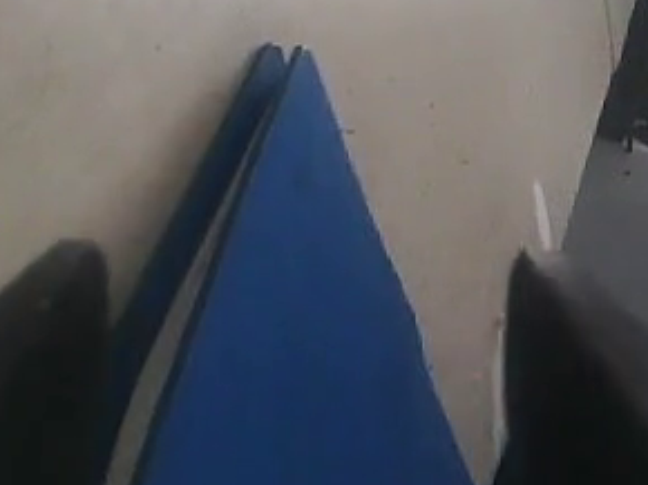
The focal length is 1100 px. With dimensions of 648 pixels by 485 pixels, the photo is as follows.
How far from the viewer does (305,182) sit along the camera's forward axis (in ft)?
0.816

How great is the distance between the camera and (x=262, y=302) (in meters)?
0.223

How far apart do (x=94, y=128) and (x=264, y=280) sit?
1.88 inches

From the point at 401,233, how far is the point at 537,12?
0.869 feet

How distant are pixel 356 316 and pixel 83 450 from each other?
0.162 metres

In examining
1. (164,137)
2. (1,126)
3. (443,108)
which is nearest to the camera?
(1,126)

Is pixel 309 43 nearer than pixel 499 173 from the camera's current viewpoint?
Yes

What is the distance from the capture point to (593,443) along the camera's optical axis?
9.8 cm

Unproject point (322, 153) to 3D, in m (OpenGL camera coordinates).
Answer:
(0.000, 0.021, -0.260)

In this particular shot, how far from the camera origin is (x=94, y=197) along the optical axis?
0.659 feet

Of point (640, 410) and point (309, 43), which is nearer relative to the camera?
point (640, 410)

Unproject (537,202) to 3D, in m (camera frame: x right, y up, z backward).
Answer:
(0.107, 0.020, -0.554)

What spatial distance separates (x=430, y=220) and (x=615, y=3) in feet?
1.765

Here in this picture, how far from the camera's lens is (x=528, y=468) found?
0.118 metres

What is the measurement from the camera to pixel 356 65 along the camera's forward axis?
0.324 m

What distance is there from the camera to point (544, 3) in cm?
59.1

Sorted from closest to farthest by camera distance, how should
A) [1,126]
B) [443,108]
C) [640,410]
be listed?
[640,410] → [1,126] → [443,108]

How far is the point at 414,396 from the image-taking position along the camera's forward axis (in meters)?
0.316

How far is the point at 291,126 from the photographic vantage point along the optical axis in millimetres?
244

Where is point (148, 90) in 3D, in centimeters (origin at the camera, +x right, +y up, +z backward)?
(-3.5, 3.0, -21.7)

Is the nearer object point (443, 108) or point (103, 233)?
point (103, 233)

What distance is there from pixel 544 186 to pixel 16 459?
500 millimetres
